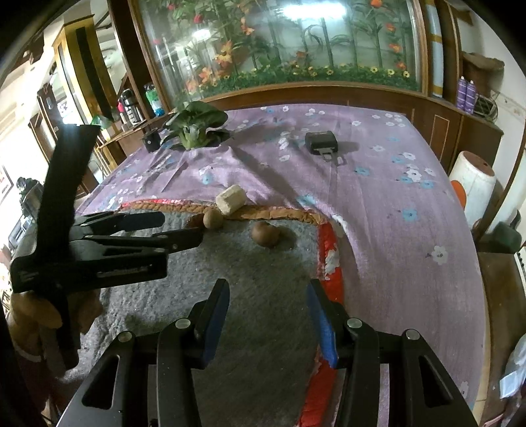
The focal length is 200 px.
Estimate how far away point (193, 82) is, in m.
1.087
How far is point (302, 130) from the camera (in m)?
0.384
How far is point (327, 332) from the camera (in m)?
0.074
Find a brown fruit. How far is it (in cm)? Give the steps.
Location: (265, 235)
Opposite edges: (252, 228), (277, 241)
Span in the image = sqrt((277 - 252)^2 + (241 - 228)^2) = 28 px
True span ≈ 2.7 cm
Distance from the camera = focal length * true span / span in the image = 200 * 2.7 / 28 = 19.3 cm
